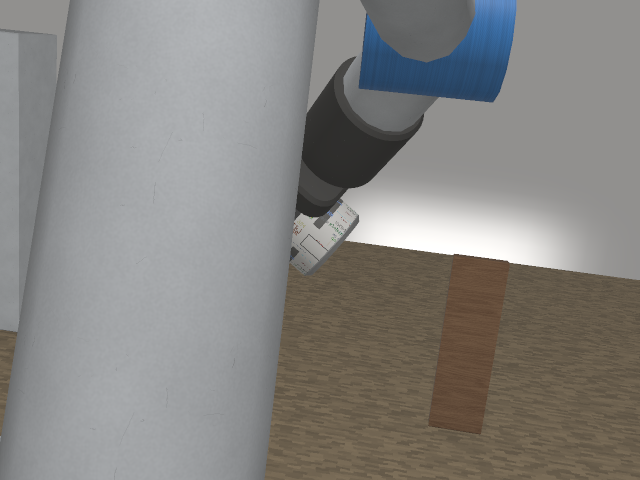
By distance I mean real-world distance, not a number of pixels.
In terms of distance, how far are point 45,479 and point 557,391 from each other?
2918mm

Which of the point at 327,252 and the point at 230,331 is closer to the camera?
the point at 230,331

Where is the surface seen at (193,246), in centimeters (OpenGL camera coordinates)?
(-2.6, -0.1, -16.0)

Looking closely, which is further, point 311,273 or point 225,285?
point 311,273

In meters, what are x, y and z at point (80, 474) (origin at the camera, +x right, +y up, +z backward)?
(-0.048, -0.047, -0.152)

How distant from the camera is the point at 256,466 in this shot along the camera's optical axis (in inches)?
6.81

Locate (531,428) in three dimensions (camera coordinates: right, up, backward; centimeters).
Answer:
(70.9, -63.2, -255.7)

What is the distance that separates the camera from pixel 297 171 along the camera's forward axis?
186mm

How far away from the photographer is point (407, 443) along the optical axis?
2378 mm

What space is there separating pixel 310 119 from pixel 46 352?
0.425 metres

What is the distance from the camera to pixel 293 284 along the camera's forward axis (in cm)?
377.7

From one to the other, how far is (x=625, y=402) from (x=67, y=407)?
2.981 meters

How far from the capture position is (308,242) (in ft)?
2.156

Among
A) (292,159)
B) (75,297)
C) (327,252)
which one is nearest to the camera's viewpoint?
(75,297)

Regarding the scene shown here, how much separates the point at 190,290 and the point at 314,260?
0.504 m

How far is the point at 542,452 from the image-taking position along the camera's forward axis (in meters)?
2.408

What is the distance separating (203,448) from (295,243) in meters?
0.505

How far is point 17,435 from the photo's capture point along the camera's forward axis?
16.0 centimetres

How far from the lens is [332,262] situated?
4214 millimetres

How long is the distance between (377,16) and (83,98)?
0.272 metres

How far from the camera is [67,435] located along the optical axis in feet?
0.502

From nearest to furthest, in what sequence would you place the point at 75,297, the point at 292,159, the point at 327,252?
the point at 75,297, the point at 292,159, the point at 327,252

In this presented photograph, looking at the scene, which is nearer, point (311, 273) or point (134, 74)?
point (134, 74)
